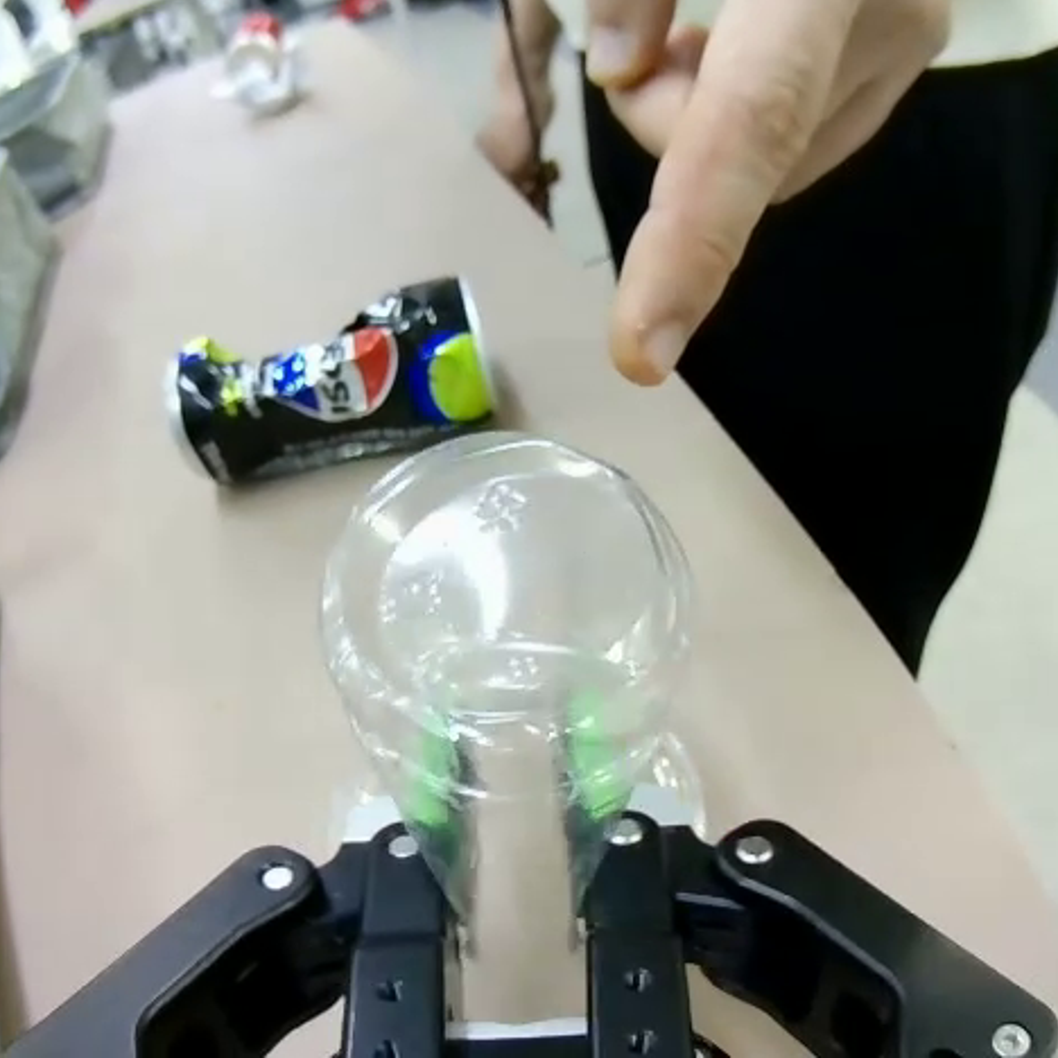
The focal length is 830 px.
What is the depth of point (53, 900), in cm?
19.9
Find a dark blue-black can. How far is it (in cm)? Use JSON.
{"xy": [333, 380], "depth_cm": 26.5}
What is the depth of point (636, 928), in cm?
8.5
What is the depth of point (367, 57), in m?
0.681
